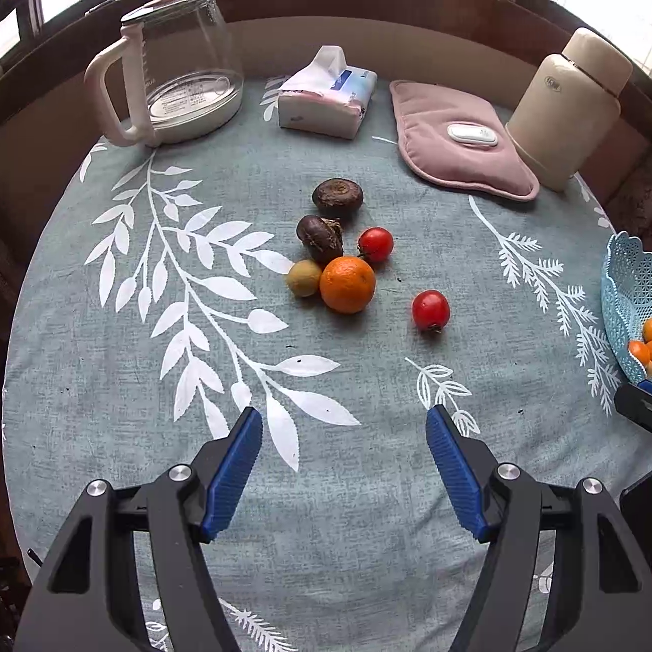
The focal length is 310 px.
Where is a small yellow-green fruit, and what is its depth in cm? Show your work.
Pixel: (303, 277)
Endpoints: (298, 297), (307, 259)
Span in pixels = √((307 − 298)² + (297 − 259)²) = 39 px
True span ≈ 2.8 cm
Depth = focal length × true span / span in pixels = 310 × 2.8 / 39 = 22.3 cm
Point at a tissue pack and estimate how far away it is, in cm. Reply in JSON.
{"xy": [327, 101], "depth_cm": 26.1}
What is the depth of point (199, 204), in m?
0.244
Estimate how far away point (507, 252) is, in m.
0.265
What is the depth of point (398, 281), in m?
0.241
